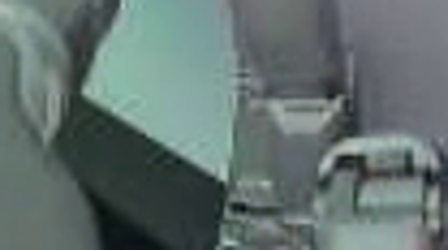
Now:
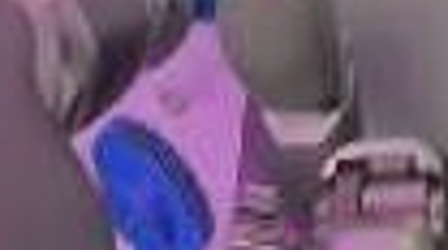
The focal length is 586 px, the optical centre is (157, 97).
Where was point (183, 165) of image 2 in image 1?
out of view
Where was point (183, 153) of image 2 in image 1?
out of view
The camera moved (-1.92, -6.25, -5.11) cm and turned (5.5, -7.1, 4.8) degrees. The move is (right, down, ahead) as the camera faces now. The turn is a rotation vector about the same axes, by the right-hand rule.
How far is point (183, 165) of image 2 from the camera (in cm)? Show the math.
Match in image 1: out of view, so can't triangulate
Depth by eye ≈ 22.2 cm
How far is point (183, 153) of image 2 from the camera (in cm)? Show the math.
Match in image 1: out of view, so can't triangulate
Depth by eye ≈ 22.1 cm
